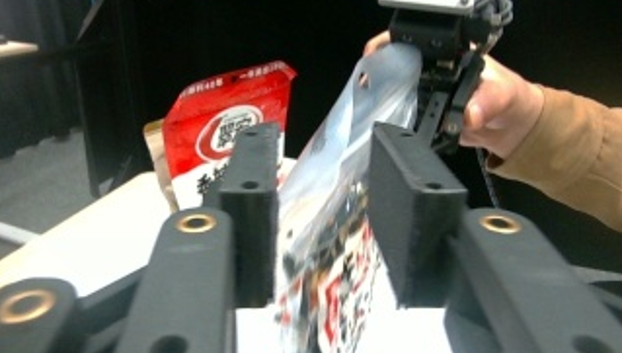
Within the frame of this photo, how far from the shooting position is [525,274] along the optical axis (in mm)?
64

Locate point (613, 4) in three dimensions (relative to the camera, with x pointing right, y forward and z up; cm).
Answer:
(59.9, 85.3, 34.1)

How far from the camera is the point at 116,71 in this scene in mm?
1394

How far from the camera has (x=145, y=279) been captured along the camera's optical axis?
62 mm

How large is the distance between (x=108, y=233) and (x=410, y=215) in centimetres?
54.1

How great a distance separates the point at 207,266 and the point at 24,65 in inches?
51.49

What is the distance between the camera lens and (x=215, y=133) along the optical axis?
0.441 metres

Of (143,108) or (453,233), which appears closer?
(453,233)

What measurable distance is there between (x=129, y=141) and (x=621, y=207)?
1.451 metres

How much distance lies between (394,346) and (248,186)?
1.177 ft

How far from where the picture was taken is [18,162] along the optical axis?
7.241 feet

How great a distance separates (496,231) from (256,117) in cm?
41.0

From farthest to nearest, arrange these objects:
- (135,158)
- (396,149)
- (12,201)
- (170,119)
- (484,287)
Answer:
(12,201) → (135,158) → (170,119) → (396,149) → (484,287)

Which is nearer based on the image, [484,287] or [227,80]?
[484,287]

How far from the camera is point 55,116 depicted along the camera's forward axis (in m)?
2.437

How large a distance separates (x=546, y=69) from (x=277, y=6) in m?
0.673

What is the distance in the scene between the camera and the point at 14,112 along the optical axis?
7.280 ft

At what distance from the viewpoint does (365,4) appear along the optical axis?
103.8cm

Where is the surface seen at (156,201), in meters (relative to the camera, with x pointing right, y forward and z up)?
(-0.228, 0.619, -0.037)

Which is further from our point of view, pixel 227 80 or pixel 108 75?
pixel 108 75

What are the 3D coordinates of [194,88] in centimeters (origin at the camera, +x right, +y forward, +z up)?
(-10.8, 38.8, 8.1)

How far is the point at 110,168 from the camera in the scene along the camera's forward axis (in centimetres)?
152.8

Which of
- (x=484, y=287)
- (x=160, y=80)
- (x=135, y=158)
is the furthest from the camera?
(x=135, y=158)
